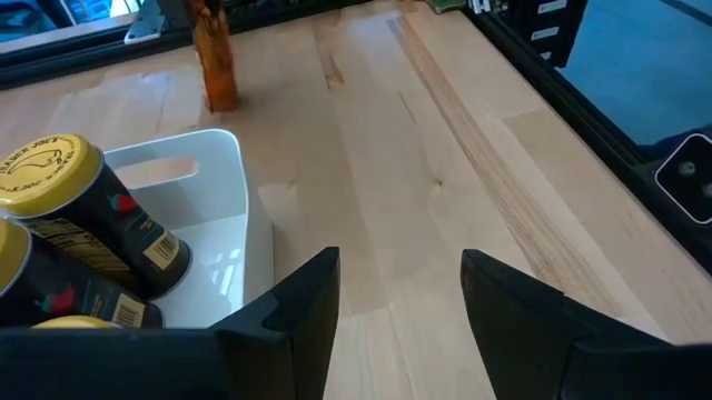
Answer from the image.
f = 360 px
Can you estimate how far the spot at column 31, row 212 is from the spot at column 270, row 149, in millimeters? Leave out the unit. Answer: 189
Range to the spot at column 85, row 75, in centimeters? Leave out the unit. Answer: 48.4
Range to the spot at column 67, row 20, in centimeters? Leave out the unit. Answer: 172.9
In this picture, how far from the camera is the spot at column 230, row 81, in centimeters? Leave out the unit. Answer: 36.8
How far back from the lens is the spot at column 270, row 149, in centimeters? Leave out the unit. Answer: 33.5
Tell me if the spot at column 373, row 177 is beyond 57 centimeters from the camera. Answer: no
